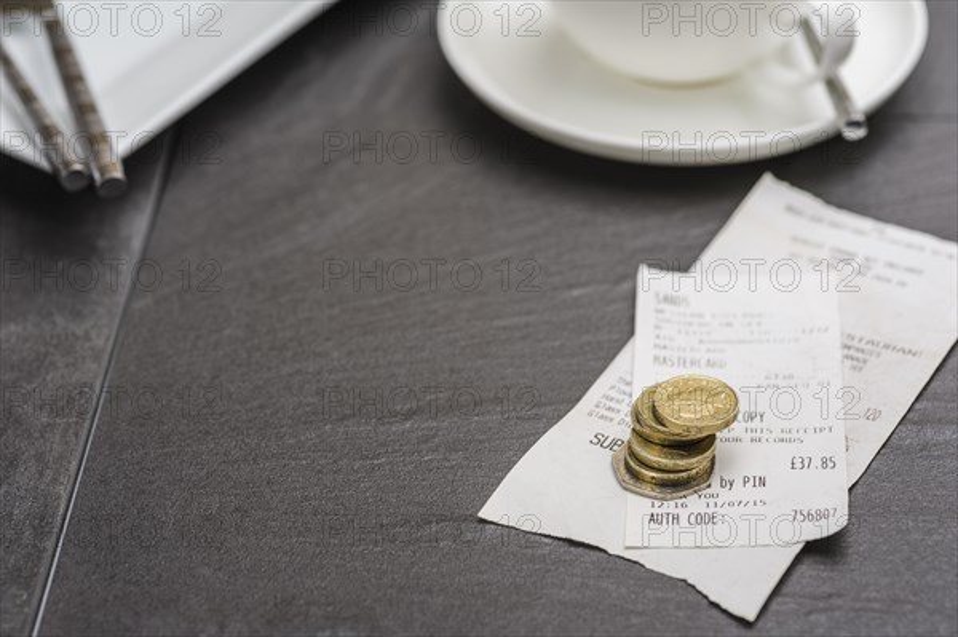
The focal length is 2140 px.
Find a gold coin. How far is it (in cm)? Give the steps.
Pixel: (655, 487)
Endpoints: (615, 473), (708, 487)
Size in pixels = sqrt((708 - 615)^2 + (487 - 473)^2) = 94 px
Real size ≈ 2.5 cm
Depth = focal length * real size / size in pixels = 2140 * 2.5 / 94 = 56.9 cm
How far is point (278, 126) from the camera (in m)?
0.72
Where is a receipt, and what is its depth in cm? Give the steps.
Pixel: (773, 404)
Endpoints: (732, 264), (764, 545)
Size in pixels = sqrt((764 - 732)^2 + (545 - 264)^2) = 283 px
Real size ≈ 7.8 cm
Depth = focal length * real size / size in pixels = 2140 * 7.8 / 283 = 59.0 cm
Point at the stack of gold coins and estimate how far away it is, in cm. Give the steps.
Pixel: (674, 436)
Endpoints: (636, 492), (716, 379)
Size in pixels = sqrt((716 - 636)^2 + (492 - 379)^2) = 138 px
Real size ≈ 3.6 cm
Depth = focal length * real size / size in pixels = 2140 * 3.6 / 138 = 55.8 cm
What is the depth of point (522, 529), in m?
0.56
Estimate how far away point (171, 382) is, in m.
0.62
